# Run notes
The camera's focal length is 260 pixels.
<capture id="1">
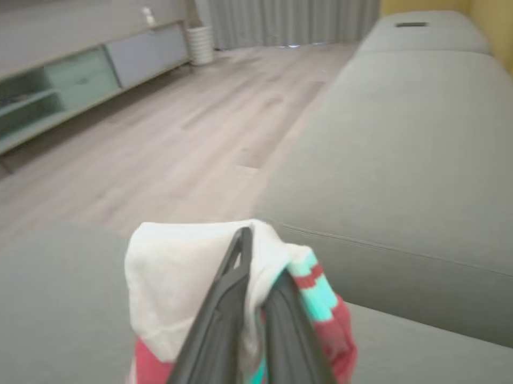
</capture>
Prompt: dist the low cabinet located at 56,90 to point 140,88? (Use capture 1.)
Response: 107 centimeters.

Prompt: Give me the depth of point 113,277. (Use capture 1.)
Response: 36 centimeters.

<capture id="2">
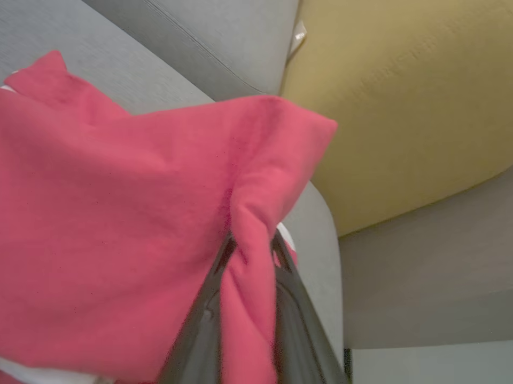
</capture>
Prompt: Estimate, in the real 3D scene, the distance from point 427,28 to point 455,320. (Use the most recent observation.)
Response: 49 centimeters.

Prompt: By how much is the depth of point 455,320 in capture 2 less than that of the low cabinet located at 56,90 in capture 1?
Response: 123 centimeters.

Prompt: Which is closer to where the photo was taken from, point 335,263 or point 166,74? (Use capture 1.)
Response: Point 335,263.

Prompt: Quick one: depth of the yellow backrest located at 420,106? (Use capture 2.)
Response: 38 centimeters.

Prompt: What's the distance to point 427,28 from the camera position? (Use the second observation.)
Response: 35 centimeters.

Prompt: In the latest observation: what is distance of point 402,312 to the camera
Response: 49 centimeters.

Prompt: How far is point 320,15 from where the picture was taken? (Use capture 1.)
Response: 304 centimeters.

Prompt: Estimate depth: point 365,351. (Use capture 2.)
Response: 66 centimeters.

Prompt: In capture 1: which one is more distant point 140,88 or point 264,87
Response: Point 140,88.

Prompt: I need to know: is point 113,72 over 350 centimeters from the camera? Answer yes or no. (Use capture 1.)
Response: No.

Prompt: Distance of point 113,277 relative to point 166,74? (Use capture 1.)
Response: 310 centimeters.

